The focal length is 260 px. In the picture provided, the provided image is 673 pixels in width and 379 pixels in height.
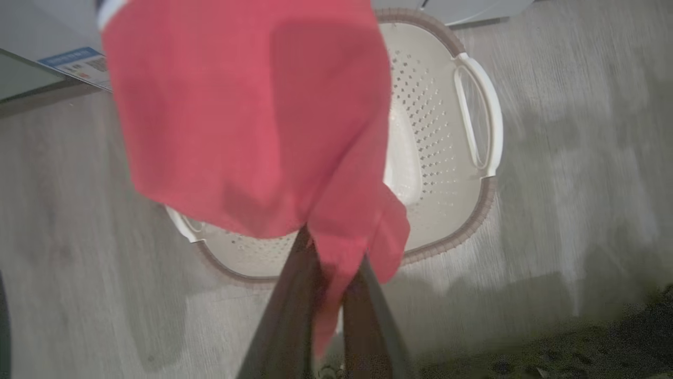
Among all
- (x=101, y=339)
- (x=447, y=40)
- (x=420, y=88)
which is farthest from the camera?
(x=101, y=339)

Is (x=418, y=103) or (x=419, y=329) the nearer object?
(x=418, y=103)

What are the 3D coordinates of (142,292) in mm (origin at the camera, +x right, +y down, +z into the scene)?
(-357, 170, 464)

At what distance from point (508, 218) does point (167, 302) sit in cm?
60.5

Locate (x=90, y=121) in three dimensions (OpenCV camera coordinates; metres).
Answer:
(-0.458, -0.147, 0.461)

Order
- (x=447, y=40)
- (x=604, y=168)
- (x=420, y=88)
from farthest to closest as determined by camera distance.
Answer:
(x=604, y=168)
(x=420, y=88)
(x=447, y=40)

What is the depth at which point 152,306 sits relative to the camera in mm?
463

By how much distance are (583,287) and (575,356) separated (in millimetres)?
110

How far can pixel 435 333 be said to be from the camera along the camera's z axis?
41.8cm

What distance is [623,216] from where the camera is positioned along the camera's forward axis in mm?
392

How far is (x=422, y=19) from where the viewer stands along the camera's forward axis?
9.73 inches

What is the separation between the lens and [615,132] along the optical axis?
0.390m

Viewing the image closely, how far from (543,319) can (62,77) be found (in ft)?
2.719

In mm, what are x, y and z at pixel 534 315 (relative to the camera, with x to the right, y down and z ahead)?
(322, 187, 406)

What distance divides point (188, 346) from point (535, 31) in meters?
0.797

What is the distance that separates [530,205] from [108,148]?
738mm

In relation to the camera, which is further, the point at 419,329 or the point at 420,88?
the point at 419,329

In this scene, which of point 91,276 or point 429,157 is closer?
point 429,157

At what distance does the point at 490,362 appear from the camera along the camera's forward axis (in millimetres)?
398

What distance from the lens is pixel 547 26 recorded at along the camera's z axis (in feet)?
1.291

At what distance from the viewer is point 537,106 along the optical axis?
39.8 cm

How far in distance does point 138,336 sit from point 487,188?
620mm

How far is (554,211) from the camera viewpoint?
1.313 ft
